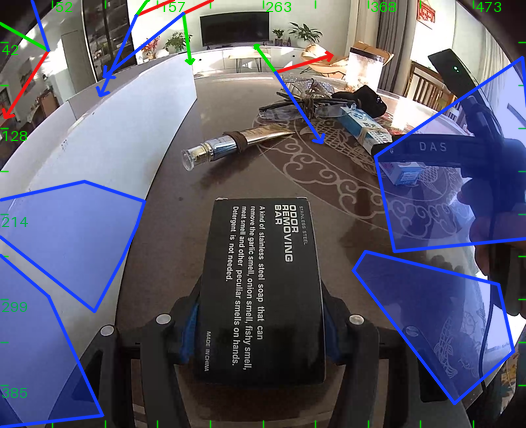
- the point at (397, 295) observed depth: 119 millimeters
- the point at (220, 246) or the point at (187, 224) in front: the point at (220, 246)
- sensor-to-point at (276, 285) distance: 95 millimeters
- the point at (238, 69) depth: 2031 millimeters
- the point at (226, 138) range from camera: 180 millimeters
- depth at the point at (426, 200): 173 millimeters
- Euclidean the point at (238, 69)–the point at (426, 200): 2786 millimeters
